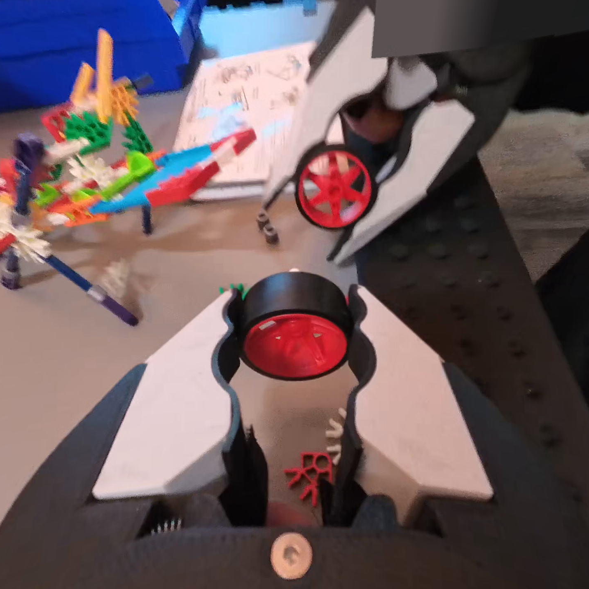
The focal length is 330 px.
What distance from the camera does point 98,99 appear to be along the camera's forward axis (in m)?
0.22

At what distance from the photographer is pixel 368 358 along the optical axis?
0.09 m

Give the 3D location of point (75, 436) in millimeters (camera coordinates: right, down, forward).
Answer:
(-47, 31, 69)

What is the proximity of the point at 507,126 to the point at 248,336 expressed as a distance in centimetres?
219.9

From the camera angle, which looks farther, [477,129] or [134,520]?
[477,129]

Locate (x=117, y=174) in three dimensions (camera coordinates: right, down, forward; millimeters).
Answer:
(-114, -75, 223)

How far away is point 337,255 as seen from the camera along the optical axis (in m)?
0.20

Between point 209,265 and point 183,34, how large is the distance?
0.29 meters

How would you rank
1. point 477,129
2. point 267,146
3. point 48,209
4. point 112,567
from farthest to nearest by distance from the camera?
point 267,146, point 48,209, point 477,129, point 112,567

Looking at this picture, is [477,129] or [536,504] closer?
[536,504]

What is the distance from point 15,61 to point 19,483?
42.2cm

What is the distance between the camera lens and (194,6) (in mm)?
428

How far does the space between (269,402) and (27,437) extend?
0.14 metres

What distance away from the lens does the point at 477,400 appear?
0.255 ft

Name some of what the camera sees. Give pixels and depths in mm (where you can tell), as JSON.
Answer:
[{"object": "booklet", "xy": [241, 114], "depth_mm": 328}, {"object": "black pegboard", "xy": [477, 315], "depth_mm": 177}, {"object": "red connector", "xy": [310, 475], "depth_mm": 154}, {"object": "rod-and-connector model", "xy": [79, 182]}, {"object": "grey table", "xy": [6, 379], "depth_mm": 204}, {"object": "wheel", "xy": [295, 334], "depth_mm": 116}]

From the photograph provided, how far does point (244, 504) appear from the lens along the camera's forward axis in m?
0.14

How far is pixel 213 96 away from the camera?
1.146 ft

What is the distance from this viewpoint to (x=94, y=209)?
0.545 feet
